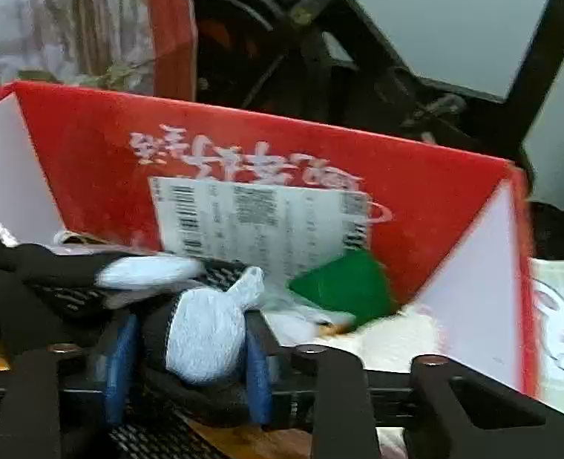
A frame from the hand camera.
What's the z-distance of the spot at (84, 183) from the camera? Tell me briefly.
Answer:
Depth: 34.5 centimetres.
How much farther from the viewer is the spot at (486, 309) than the spot at (162, 333)? Tell me briefly.
Answer:
8.2 centimetres.
How far does the camera sit from the spot at (499, 177)? Tell me briefly.
Answer:
The camera is 26.3 centimetres from the spot at (499, 177).
Ranking the spot at (415, 195) and the spot at (562, 84) by distance from the camera, which comes out farther? Tell me briefly.
Answer:
The spot at (562, 84), it's more distant.
